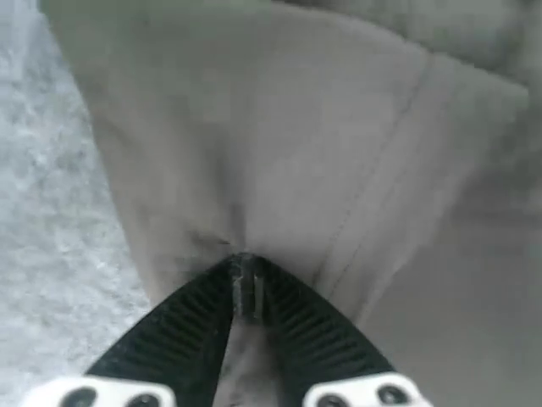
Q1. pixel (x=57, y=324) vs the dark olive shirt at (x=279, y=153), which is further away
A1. Probably pixel (x=57, y=324).

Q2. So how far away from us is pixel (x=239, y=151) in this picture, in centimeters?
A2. The camera is 10.9 cm from pixel (x=239, y=151).

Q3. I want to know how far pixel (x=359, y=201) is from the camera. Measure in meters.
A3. Estimated at 0.116 m.

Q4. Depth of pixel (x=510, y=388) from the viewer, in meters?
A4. 0.152 m from the camera.

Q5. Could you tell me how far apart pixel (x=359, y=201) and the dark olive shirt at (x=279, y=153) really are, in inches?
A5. Best guess: 1.1 in.

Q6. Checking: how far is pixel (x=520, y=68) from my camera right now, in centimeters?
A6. It's roughly 9.9 cm from the lens.

